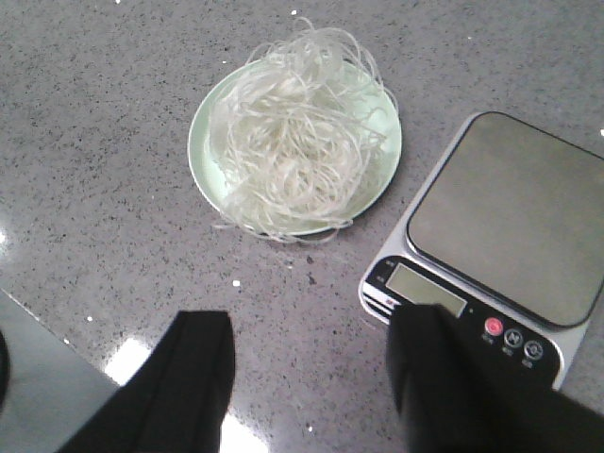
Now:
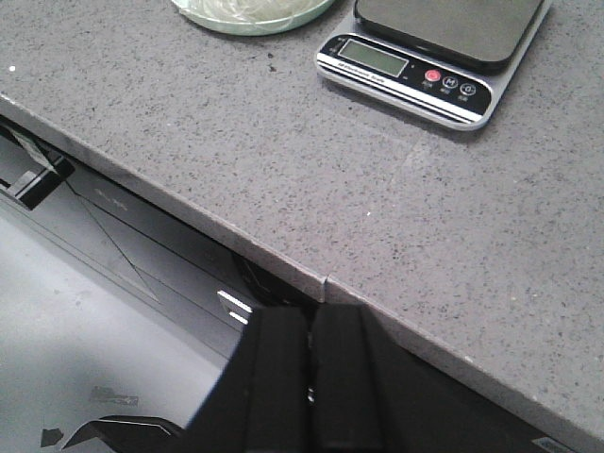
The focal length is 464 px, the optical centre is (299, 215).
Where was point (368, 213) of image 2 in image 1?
out of view
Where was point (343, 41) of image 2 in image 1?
[392, 266]
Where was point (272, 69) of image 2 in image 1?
[311, 281]
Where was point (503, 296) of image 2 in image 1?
out of view
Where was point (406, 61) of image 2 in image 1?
[463, 302]
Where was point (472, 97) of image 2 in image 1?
[537, 363]
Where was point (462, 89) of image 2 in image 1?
[527, 349]
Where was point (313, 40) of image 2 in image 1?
[357, 238]
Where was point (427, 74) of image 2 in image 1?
[487, 324]
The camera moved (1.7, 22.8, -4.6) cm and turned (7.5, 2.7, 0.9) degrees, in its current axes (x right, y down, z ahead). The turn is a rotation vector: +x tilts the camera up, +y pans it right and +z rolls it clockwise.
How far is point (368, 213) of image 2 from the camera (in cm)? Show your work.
Match in image 1: out of view, so can't triangulate
Depth by eye: about 32.8 cm
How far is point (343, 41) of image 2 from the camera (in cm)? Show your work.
Match in image 1: (392, 266)
Lens distortion: small
With the camera's turn undone = (392, 266) rotated by (-7.5, -2.7, -0.9) degrees = (373, 327)
Parallax in y = 327 - 41 = 286 px
Pixels from centre = 327 - 215 = 112 px
Depth = (focal length * move down - pixels from centre * move ahead) / parallax = (464 * 22.8 - 112 * (-4.6)) / 286 = (10579.2 - (-515.2)) / 286 = 11094.4 / 286 = 38.8 cm
